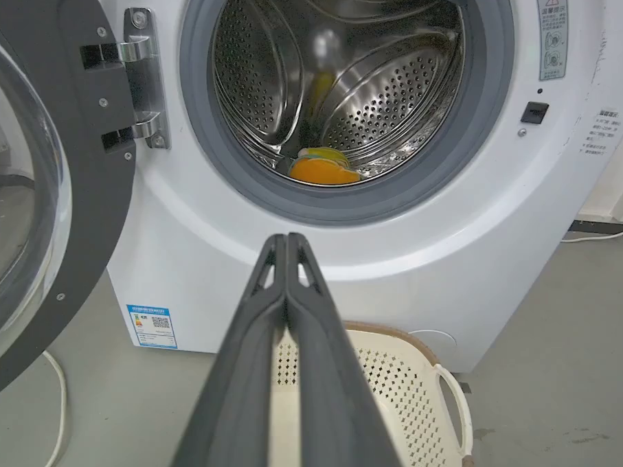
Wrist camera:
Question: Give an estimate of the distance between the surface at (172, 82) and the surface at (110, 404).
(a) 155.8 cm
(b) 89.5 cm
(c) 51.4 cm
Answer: (c)

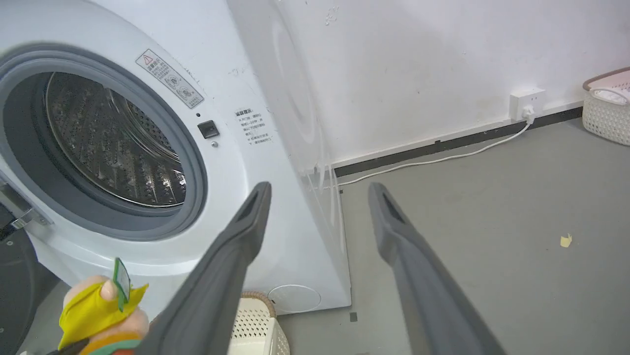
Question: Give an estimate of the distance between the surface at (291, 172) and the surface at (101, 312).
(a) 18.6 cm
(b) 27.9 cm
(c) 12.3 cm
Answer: (b)

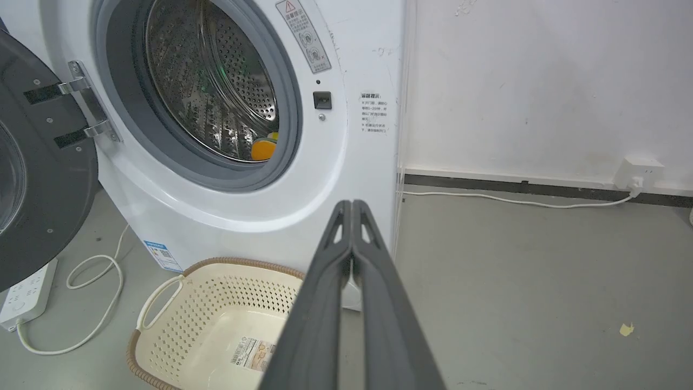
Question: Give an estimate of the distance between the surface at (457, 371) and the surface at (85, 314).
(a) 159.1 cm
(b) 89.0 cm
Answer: (b)

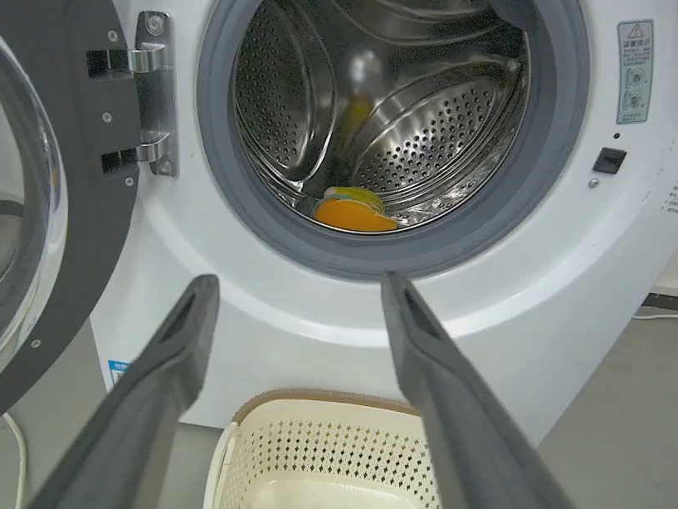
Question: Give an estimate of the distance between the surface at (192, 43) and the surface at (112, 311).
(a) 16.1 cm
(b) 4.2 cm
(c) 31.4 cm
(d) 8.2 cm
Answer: (c)

